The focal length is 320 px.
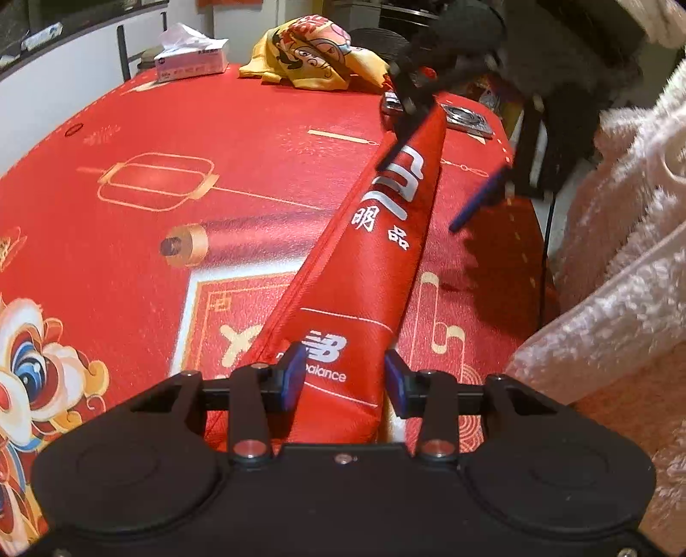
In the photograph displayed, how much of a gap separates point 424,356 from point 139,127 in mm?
442

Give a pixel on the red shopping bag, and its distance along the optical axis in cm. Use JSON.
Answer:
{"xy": [377, 240], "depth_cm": 19.1}

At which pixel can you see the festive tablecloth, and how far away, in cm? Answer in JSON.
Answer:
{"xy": [172, 129], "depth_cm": 33.3}

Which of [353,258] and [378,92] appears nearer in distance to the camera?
[353,258]

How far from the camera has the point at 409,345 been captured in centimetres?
18.7

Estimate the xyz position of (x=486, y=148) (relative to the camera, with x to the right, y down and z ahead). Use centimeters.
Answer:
(18.9, -17.3, 36.7)

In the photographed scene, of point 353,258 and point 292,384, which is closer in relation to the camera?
point 292,384

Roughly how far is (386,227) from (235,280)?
105 mm

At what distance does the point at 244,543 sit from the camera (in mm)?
34

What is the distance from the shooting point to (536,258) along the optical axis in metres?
0.249

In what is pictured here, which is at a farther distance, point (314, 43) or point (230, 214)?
point (314, 43)

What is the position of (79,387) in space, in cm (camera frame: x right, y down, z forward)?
(-16.6, 6.7, 14.2)

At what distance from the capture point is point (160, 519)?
0.033 meters

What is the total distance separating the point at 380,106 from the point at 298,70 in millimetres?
148

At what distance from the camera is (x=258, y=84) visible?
17.18 inches

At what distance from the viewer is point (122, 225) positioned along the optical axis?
0.228 metres

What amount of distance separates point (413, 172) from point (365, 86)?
0.998ft

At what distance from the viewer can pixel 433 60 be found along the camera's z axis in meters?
0.162

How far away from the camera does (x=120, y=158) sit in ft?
0.951
